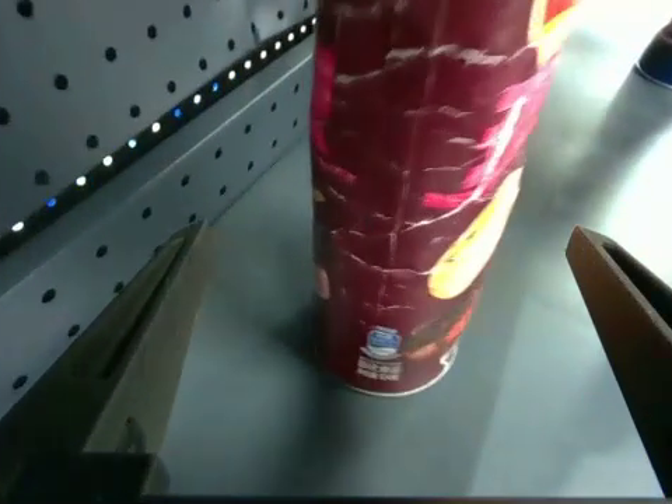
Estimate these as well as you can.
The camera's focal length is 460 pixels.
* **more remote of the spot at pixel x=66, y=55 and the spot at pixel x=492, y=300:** the spot at pixel x=492, y=300
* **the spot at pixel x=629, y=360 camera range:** 9.4 cm
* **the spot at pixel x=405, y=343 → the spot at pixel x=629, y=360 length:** 7.2 cm
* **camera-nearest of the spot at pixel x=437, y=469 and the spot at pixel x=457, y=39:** the spot at pixel x=457, y=39
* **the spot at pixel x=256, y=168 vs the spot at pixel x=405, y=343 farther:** the spot at pixel x=256, y=168
